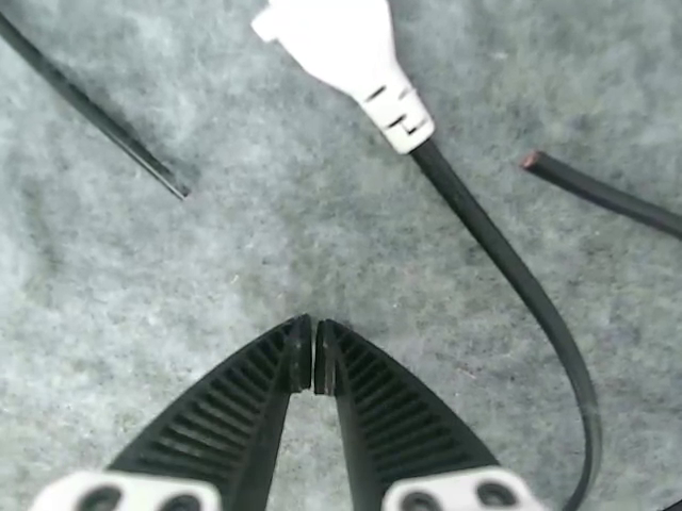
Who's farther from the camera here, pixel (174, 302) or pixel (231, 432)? pixel (174, 302)
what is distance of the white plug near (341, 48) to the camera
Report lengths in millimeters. 88
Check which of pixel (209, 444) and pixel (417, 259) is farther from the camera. pixel (417, 259)
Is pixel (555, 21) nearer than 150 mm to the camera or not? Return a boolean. True
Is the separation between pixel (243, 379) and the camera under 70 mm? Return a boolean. False
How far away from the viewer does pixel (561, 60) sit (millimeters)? 97
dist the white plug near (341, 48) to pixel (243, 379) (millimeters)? 67
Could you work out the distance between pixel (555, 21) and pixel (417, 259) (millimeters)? 57
